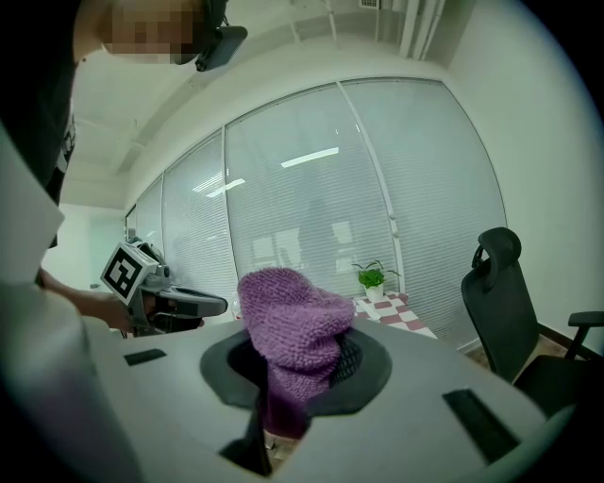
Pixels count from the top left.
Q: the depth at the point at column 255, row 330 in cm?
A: 6.5 centimeters
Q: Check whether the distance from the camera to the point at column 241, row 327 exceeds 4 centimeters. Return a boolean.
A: True
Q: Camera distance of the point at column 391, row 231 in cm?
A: 73.4 centimeters
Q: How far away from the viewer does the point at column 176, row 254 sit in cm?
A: 115.4 centimeters
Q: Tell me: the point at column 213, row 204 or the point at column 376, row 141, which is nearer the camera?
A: The point at column 376, row 141
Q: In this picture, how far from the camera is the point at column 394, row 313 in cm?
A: 47.1 centimeters
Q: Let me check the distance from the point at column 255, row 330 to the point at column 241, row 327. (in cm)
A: 1.7 centimeters
